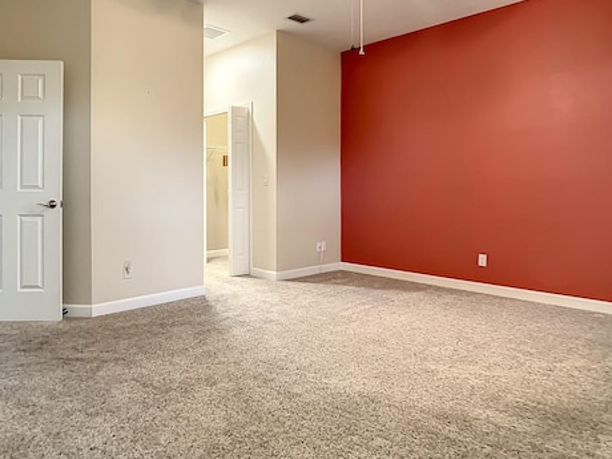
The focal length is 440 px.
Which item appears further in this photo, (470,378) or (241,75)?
(241,75)

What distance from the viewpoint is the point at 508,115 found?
4.46m

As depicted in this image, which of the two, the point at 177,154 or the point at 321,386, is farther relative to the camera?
the point at 177,154

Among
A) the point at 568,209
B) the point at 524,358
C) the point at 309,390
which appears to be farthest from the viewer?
the point at 568,209

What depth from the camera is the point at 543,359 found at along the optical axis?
114 inches

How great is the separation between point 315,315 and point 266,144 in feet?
7.63

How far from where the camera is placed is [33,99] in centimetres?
316

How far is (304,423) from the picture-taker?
1.99 metres

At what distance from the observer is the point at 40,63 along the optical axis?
314 cm

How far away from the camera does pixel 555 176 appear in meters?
4.24

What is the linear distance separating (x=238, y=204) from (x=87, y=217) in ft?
6.99

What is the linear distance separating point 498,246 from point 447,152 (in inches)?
43.9

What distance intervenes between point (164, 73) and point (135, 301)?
2.08 m

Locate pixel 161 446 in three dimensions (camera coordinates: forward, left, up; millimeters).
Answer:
(1759, 581, -860)

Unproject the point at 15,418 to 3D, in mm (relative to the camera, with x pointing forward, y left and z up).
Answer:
(1896, 1301, -842)

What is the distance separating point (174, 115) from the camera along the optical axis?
3965 millimetres

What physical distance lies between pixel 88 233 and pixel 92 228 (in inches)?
2.1

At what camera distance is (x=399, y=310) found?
12.8 feet

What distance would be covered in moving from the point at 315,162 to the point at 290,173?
1.47 ft

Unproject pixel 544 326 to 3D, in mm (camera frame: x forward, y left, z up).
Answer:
(3590, -1792, -722)

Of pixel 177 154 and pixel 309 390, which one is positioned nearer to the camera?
pixel 309 390

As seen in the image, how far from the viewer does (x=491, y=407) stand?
223 centimetres

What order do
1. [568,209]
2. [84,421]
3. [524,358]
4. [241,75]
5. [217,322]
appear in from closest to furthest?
[84,421], [524,358], [217,322], [568,209], [241,75]
